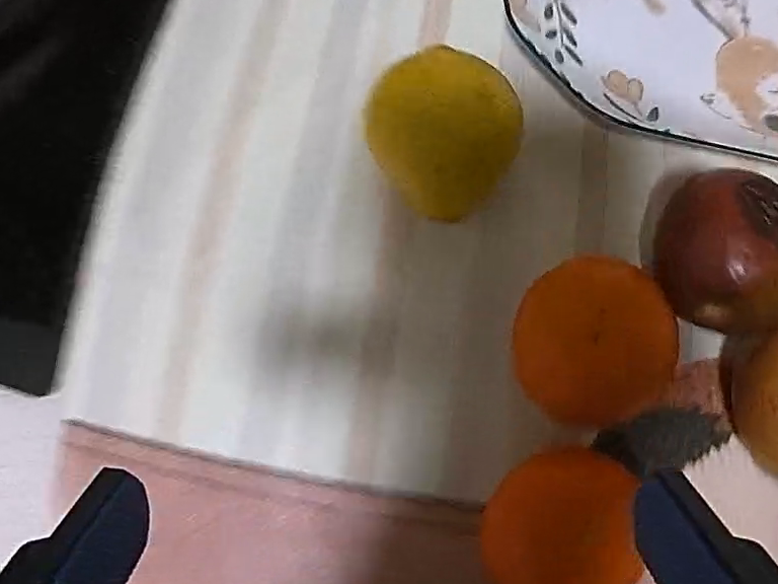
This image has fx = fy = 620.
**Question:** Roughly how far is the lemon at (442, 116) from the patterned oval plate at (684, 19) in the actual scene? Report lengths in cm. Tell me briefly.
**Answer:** Roughly 16.7 centimetres in a straight line.

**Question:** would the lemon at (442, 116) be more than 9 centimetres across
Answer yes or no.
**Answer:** no

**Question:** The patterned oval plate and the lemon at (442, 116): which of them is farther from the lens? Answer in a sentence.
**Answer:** The patterned oval plate lies farther out.

